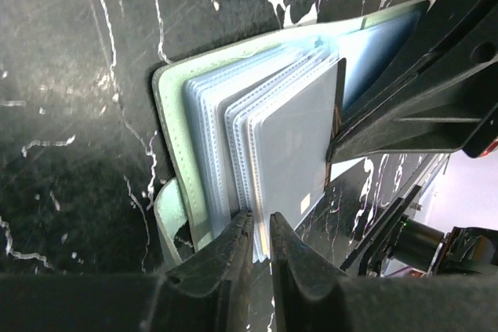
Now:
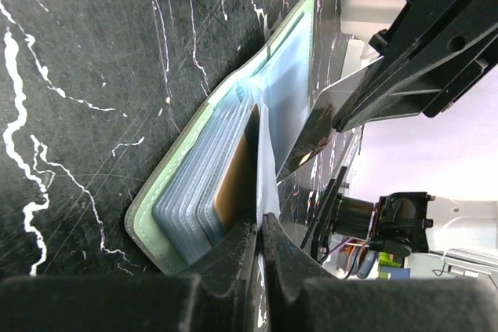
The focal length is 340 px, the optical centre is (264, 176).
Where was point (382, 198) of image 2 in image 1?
[456, 229]
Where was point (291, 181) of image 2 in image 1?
[327, 198]
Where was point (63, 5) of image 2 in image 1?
out of view
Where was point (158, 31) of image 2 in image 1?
[98, 17]
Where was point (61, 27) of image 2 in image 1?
out of view
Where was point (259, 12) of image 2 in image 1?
[277, 2]
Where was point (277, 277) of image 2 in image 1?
on the gripper
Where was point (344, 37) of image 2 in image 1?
hidden
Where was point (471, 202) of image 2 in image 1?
out of view
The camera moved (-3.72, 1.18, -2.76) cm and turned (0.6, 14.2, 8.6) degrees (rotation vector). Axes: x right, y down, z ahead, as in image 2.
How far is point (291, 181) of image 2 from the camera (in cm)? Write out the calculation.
Match in image 1: (327, 198)
Lens distortion: small
Corrected for the turn = (327, 198) rotated by (-0.6, -14.2, -8.6) degrees = (245, 198)
Parallax in x = 245 - 291 = -46 px
Pixels from centre = 245 - 264 = -19 px
Depth = (focal length * move right - pixels from centre * move ahead) / parallax = (340 * (-3.72) - (-19) * (-2.76)) / (-46) = (-1264.8 - 52.44) / (-46) = -1317.24 / (-46) = 28.6 cm
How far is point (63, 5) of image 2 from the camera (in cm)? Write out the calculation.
Match in image 1: out of view, so can't triangulate
Estimated depth ~ 7.3 cm
